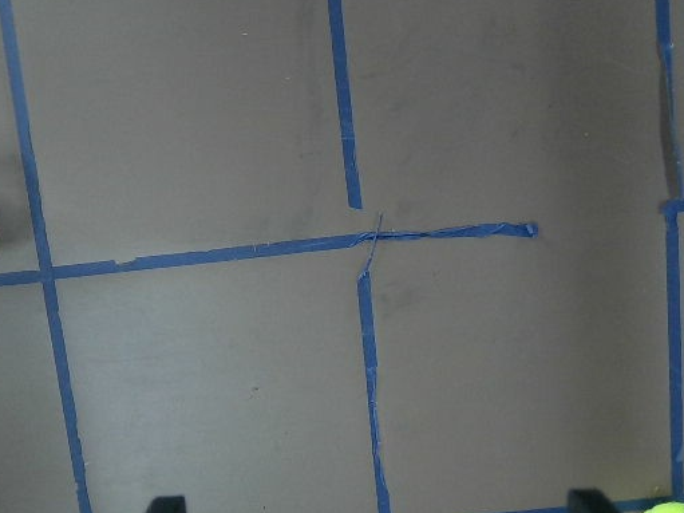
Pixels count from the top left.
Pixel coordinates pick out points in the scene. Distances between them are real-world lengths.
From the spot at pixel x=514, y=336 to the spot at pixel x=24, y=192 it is 39.6 cm.
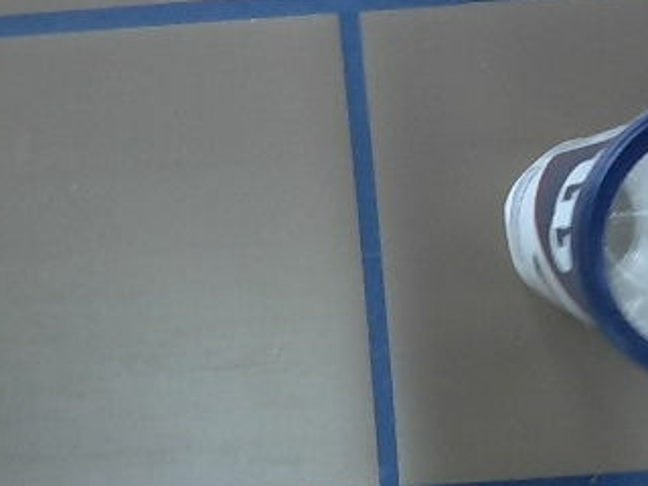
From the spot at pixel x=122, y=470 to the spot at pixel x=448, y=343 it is 17.1 cm.
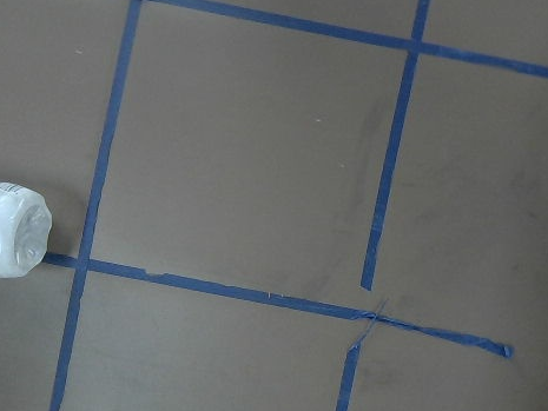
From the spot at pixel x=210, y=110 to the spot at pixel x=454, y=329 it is 28.4 cm.
